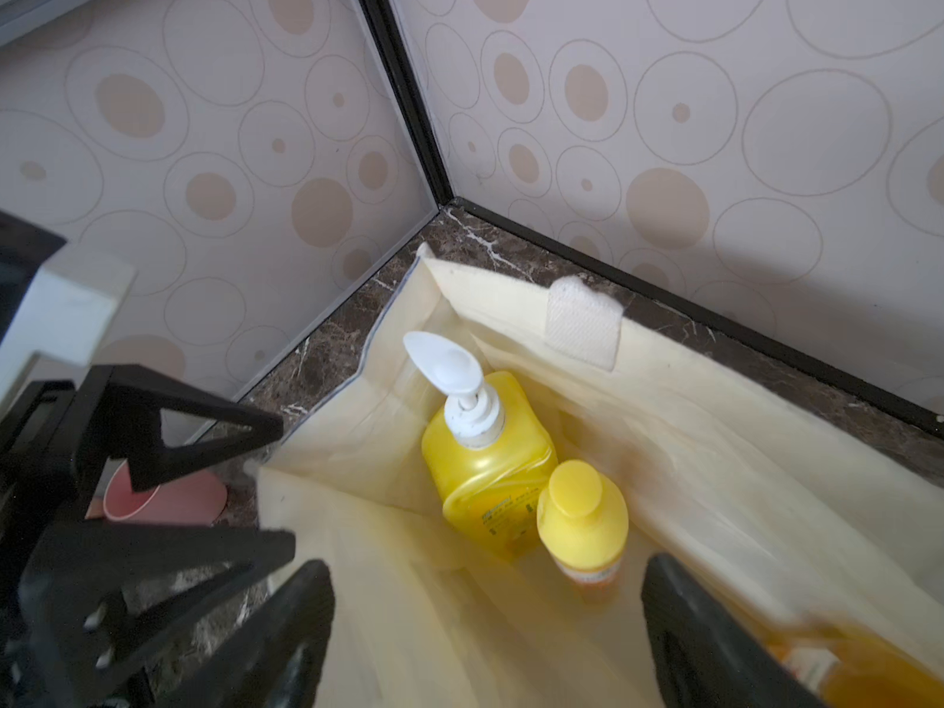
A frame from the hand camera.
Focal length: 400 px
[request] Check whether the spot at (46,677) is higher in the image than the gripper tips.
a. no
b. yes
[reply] a.
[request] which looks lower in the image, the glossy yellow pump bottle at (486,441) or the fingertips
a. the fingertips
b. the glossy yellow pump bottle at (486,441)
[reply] a.
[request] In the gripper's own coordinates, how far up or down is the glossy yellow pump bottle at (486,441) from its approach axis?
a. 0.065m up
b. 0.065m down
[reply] b.
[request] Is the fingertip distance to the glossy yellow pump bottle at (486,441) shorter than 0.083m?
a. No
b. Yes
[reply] a.
